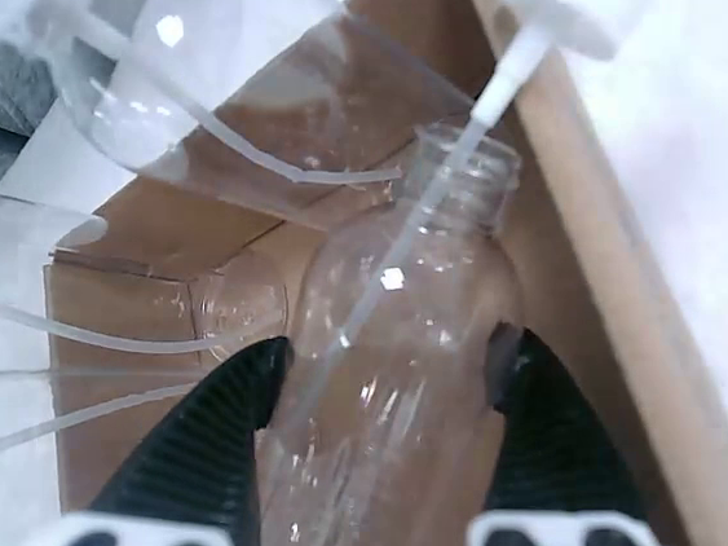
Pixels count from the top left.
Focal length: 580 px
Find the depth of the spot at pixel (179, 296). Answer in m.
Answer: It's roughly 0.217 m from the lens.
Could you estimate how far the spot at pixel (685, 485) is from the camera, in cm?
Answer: The depth is 7.3 cm.
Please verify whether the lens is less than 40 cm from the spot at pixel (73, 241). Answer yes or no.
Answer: Yes
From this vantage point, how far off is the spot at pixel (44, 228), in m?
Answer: It's roughly 0.301 m from the lens.
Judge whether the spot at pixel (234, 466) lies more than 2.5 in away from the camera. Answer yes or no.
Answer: Yes
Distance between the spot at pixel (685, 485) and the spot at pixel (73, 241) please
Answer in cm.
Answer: About 17.6 cm apart.
